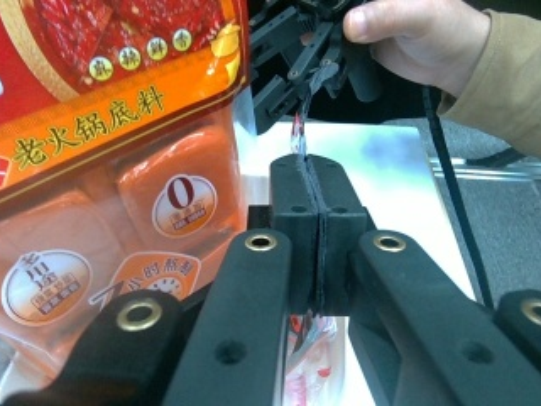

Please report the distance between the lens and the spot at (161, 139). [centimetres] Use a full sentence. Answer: From the lens, the spot at (161, 139) is about 16.4 centimeters away.
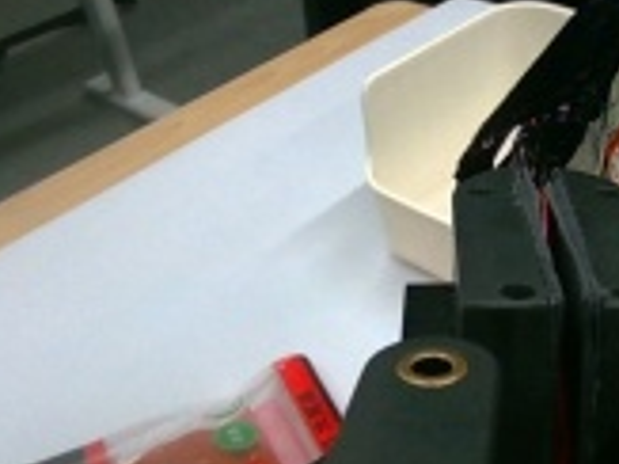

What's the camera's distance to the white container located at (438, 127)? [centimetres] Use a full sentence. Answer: Measured from the camera, the white container located at (438, 127) is 43.9 centimeters away.
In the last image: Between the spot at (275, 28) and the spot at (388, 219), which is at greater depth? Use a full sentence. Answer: Looking at the spot at (275, 28) and the spot at (388, 219), the one further back is the spot at (275, 28).
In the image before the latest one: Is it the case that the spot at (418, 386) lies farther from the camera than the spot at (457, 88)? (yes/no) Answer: no
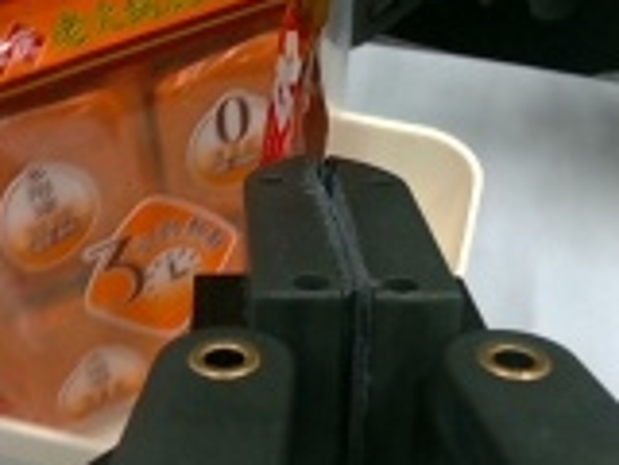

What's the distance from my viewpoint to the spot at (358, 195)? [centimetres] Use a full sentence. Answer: The camera sees the spot at (358, 195) at a depth of 12.1 centimeters.
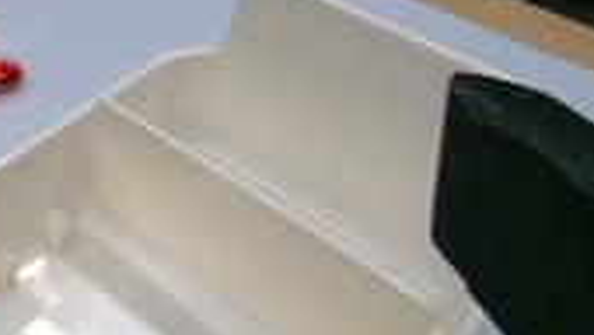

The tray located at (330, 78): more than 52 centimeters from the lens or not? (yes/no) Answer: no
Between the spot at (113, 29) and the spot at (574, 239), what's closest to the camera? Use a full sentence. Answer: Comparing how far the spot at (113, 29) and the spot at (574, 239) are from the camera, the nearer is the spot at (574, 239).
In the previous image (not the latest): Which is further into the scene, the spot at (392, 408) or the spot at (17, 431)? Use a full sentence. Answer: Between the spot at (392, 408) and the spot at (17, 431), the greater distance from the camera belongs to the spot at (17, 431).
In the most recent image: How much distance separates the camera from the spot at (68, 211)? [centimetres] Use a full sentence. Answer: The spot at (68, 211) sits 27.6 centimeters from the camera.
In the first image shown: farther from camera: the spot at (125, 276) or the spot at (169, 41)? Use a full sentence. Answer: Of the pair the spot at (125, 276) and the spot at (169, 41), the one farther out is the spot at (125, 276).
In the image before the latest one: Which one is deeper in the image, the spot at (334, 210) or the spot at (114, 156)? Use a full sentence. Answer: Comparing how far the spot at (114, 156) and the spot at (334, 210) are from the camera, the farther is the spot at (114, 156).
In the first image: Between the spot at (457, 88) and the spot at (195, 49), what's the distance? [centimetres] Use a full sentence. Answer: The vector from the spot at (457, 88) to the spot at (195, 49) has a length of 23.3 centimeters.
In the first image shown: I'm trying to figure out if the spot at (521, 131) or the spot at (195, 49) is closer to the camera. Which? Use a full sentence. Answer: Comparing the spot at (521, 131) with the spot at (195, 49), the nearer to the camera is the spot at (195, 49).
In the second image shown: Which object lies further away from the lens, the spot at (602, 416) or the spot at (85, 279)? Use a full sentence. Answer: Of the spot at (602, 416) and the spot at (85, 279), the one farther from the camera is the spot at (85, 279).
